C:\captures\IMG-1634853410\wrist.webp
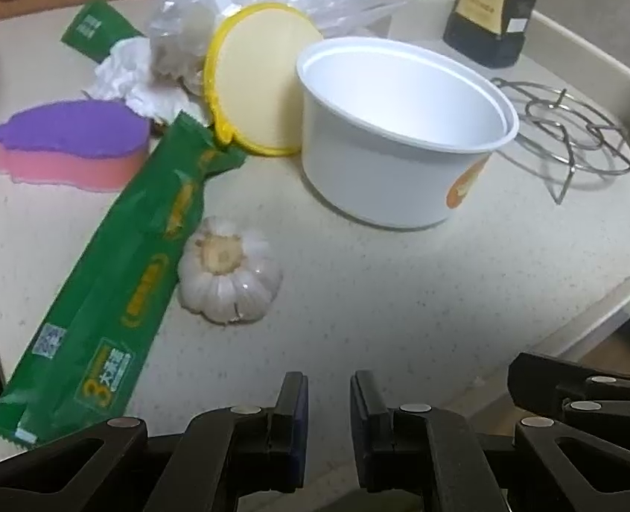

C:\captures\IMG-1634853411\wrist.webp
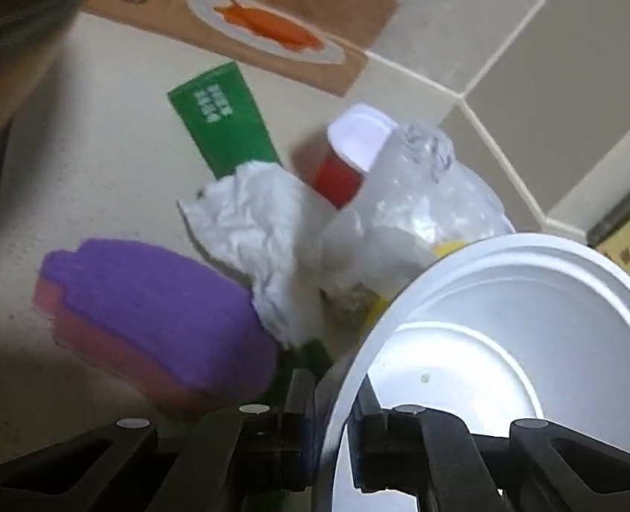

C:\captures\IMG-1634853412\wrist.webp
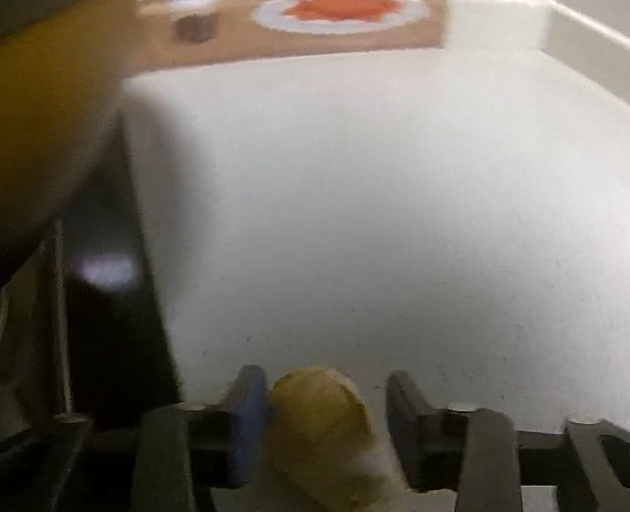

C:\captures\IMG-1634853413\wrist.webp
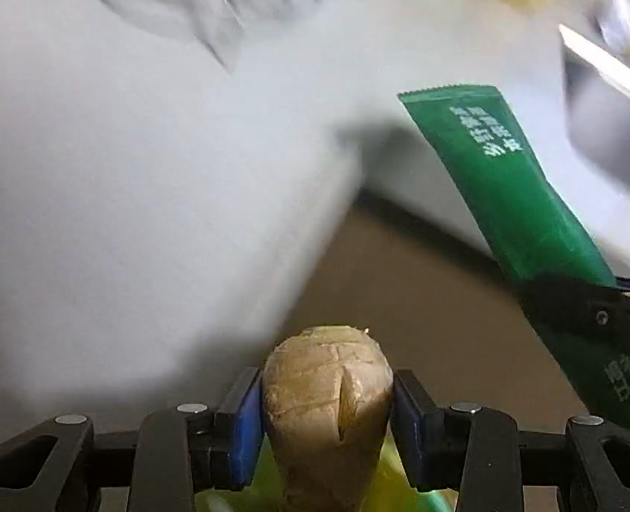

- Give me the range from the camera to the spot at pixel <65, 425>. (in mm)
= 89
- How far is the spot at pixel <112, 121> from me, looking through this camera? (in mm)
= 253
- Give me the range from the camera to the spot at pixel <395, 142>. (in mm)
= 326
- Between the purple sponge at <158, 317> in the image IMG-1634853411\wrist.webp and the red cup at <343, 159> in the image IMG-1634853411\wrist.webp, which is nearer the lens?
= purple sponge
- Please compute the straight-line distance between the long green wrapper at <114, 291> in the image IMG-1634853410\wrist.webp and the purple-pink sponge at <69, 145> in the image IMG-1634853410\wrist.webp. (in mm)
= 117
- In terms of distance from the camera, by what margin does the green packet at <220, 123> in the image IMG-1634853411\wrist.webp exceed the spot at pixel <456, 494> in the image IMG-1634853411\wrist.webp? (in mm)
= 302
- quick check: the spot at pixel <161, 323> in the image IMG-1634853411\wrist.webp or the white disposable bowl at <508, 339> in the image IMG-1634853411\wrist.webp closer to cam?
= white disposable bowl at <508, 339> in the image IMG-1634853411\wrist.webp
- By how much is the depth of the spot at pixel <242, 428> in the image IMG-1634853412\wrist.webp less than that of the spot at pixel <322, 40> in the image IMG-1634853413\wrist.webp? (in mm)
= 269
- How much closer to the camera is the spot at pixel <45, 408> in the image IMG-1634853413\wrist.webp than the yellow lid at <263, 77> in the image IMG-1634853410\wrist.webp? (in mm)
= 221
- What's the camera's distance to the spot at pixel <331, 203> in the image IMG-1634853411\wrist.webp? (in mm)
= 347
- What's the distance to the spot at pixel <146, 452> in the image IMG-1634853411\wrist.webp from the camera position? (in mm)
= 89
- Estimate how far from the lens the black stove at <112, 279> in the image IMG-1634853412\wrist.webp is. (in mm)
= 244
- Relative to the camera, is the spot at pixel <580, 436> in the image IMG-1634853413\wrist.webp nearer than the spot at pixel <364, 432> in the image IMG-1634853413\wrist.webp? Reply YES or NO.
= YES
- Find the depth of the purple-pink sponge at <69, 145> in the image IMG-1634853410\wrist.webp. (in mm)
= 326
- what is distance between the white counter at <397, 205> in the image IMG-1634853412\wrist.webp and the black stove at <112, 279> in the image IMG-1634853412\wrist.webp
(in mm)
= 159
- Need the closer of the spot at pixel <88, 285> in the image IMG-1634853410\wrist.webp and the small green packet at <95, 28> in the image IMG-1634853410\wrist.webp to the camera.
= spot at pixel <88, 285> in the image IMG-1634853410\wrist.webp
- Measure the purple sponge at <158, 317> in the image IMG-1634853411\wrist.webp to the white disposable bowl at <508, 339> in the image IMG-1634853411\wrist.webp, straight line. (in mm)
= 145
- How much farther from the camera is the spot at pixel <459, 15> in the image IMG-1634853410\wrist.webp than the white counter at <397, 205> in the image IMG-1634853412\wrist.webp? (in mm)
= 293
